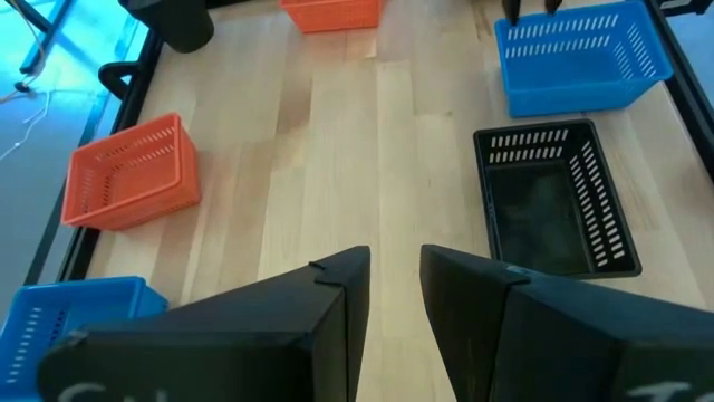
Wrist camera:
Q: How far away is the black basket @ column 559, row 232 from the hand's fingertips? I need it in centimetres. Format: JSON
A: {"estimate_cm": 32.2}
